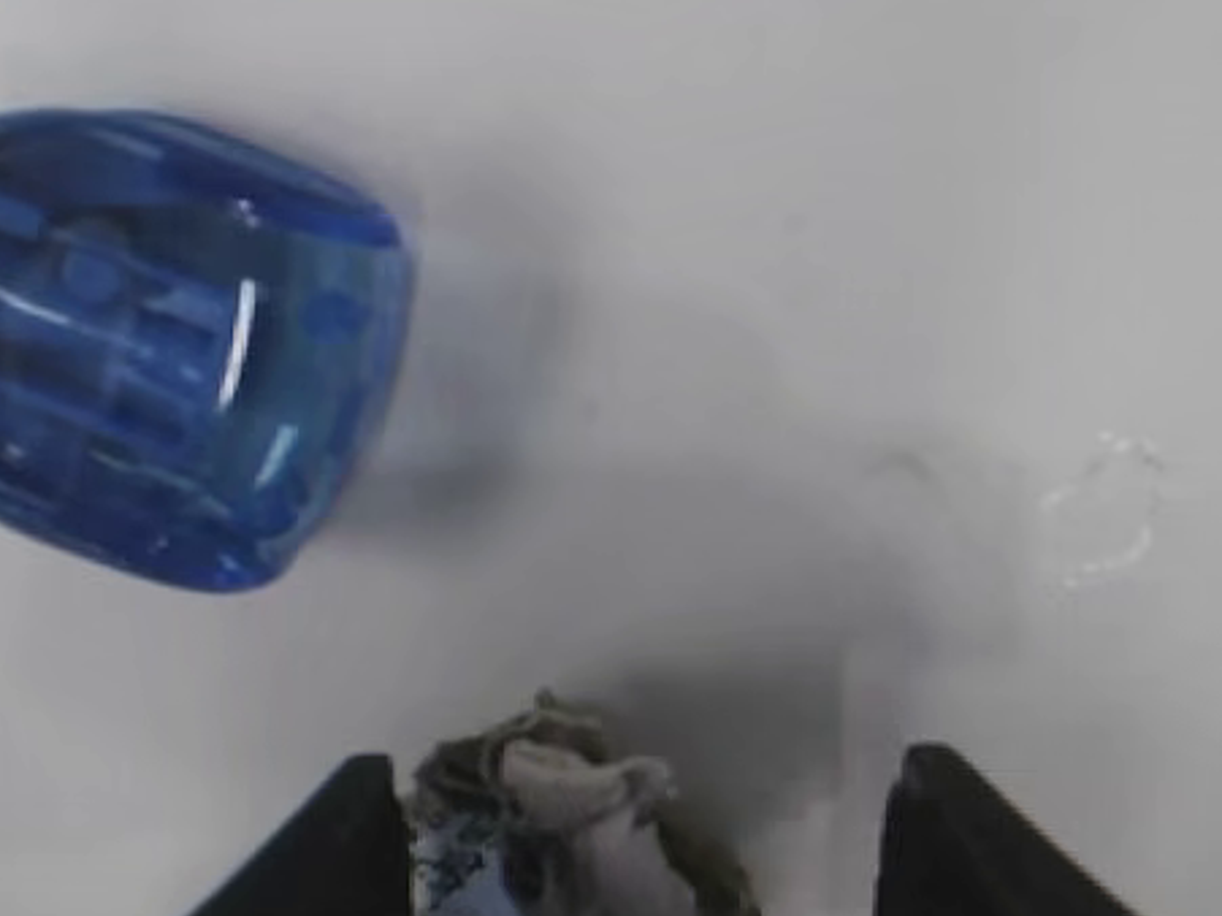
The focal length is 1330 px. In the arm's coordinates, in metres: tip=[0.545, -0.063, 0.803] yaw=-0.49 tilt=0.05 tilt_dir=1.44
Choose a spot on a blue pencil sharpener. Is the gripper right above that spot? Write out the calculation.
Blue pencil sharpener: at (125, 345)
Going straight down, the gripper lands at: (637, 787)
Offset right in the picture ≈ -0.043 m
Offset up in the picture ≈ 0.040 m
Picture right, in the arm's axes = (cos(yaw), sin(yaw)) = (cos(-0.49), sin(-0.49)) = (0.882, -0.471)
Picture up, in the arm's axes = (-sin(yaw), cos(yaw)) = (0.471, 0.882)
Move = offset right × picture right + offset up × picture up = -0.043 × (0.882, -0.471) + 0.040 × (0.471, 0.882) = (-0.019, 0.056) m
New position = tip + move = (0.545, -0.063) + (-0.019, 0.056) = (0.526, -0.007) m
Distance to move = √((-0.019)² + 0.056²) = 0.059 m
Lined up (within 0.02 m)? 0.059 ≥ 0.02, so no
